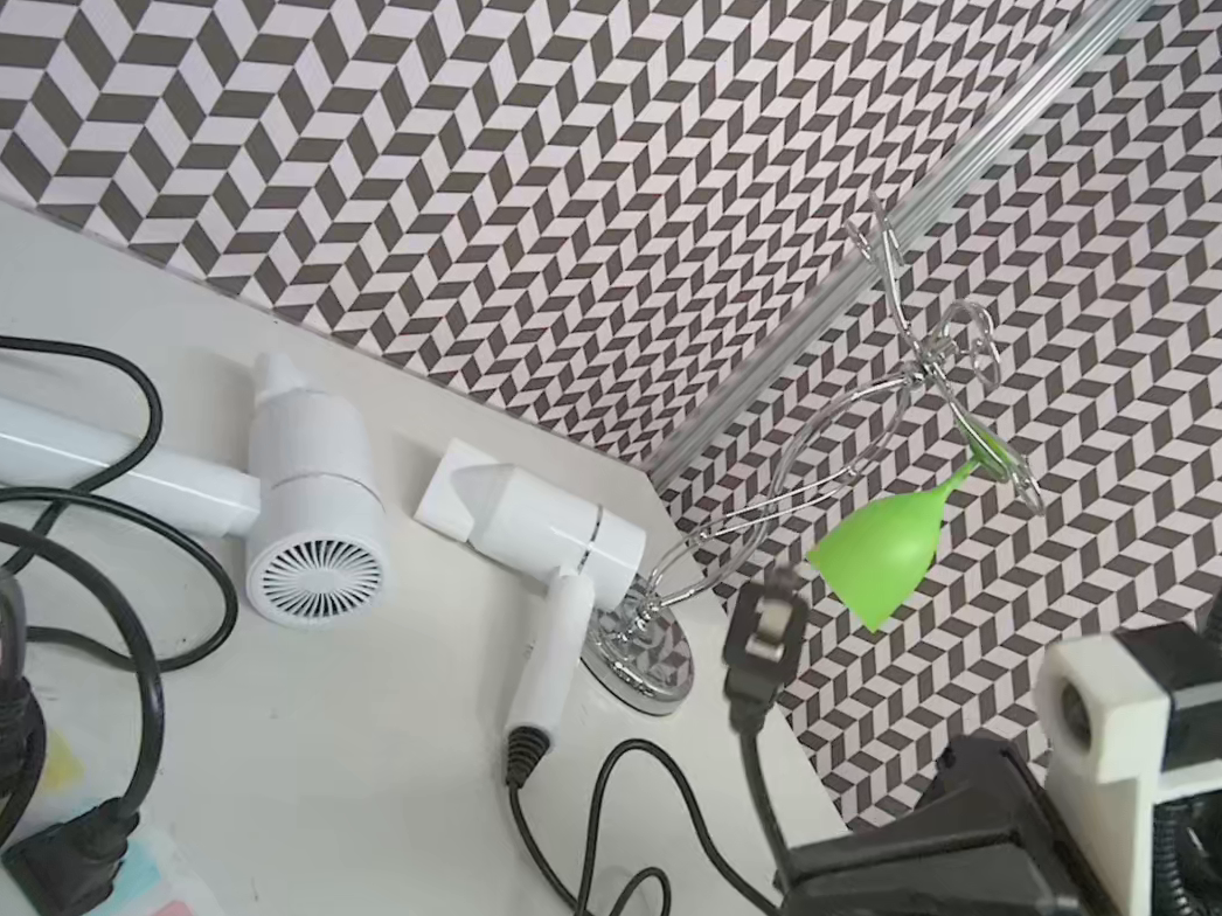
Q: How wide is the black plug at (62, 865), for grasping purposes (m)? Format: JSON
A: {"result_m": 0.036}
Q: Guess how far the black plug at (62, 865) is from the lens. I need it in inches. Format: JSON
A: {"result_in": 9.3}
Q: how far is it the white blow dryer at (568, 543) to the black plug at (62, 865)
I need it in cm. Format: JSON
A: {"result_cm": 36.5}
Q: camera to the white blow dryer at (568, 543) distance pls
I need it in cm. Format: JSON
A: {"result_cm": 57.5}
